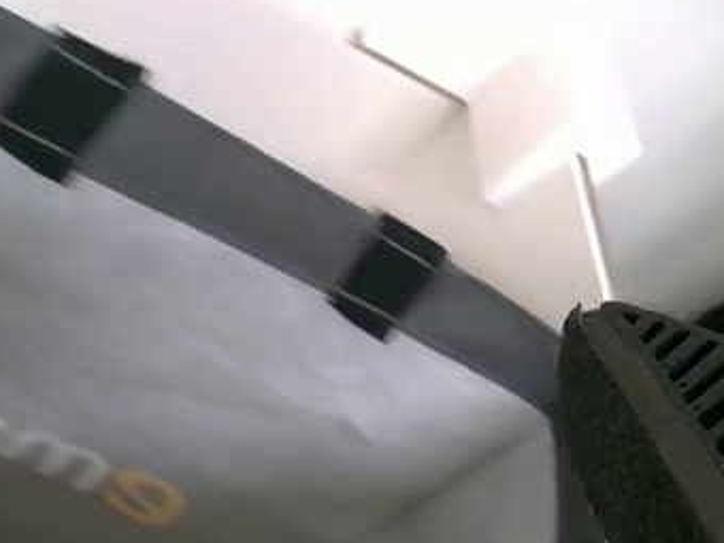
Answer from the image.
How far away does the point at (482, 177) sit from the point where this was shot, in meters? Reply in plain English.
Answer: 0.396 m, roughly.
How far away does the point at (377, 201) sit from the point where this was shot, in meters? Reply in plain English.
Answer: 0.472 m, roughly.
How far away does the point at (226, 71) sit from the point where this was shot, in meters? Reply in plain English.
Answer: 0.407 m, roughly.
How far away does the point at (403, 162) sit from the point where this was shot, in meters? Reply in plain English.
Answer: 0.457 m, roughly.
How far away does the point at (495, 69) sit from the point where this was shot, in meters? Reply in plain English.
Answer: 0.411 m, roughly.
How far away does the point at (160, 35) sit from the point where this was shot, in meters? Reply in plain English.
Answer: 0.388 m, roughly.
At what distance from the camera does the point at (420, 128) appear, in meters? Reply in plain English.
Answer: Estimated at 0.441 m.
